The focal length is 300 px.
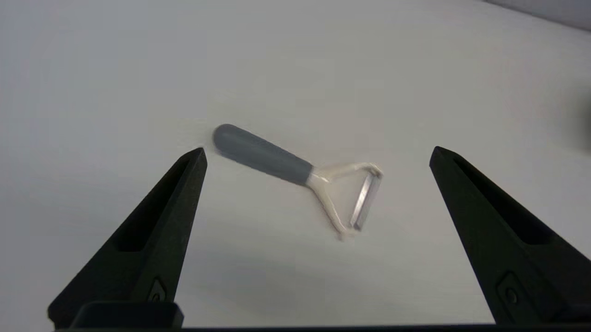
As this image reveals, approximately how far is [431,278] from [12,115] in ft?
1.249

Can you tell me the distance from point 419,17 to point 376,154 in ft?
0.510

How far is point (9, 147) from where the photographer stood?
243 mm

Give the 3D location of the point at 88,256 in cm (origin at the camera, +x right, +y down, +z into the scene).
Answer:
(-16.7, 6.9, 23.3)

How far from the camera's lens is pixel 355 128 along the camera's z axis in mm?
273

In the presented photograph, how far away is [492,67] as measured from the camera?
0.982 ft

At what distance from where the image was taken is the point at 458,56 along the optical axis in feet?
0.977

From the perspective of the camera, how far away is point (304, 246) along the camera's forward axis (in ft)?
0.818

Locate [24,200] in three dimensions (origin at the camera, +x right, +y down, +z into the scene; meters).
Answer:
(-0.221, 0.025, 0.237)

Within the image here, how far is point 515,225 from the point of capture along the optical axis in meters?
0.081

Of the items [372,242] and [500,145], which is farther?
[500,145]

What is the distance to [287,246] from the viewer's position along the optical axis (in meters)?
0.248

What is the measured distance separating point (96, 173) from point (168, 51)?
4.90 inches

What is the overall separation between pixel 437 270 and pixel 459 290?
24 mm

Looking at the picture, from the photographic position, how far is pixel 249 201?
252 mm

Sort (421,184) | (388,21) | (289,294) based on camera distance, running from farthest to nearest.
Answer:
(388,21) → (421,184) → (289,294)

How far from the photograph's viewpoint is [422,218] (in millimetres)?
263

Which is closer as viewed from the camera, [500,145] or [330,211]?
[330,211]

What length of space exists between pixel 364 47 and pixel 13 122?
0.315 m

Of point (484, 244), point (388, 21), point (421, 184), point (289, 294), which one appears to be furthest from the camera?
point (388, 21)

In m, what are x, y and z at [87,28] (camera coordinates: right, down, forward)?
(-0.193, -0.129, 0.268)

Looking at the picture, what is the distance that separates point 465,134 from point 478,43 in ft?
0.335
